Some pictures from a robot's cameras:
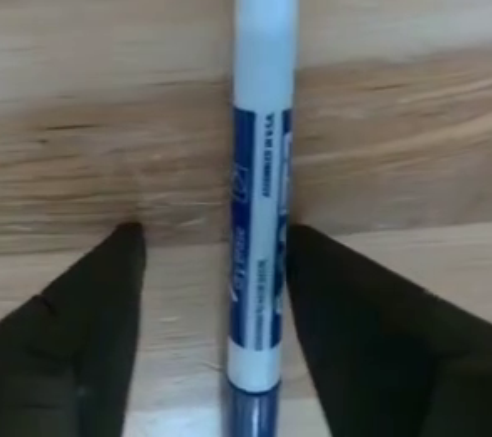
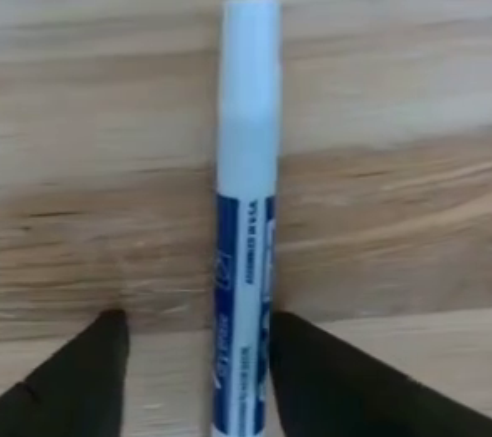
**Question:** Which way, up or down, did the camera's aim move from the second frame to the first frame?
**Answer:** down

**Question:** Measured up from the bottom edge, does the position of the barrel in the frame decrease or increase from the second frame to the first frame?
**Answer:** increase

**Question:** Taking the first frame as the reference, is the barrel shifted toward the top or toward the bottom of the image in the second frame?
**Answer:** toward the bottom

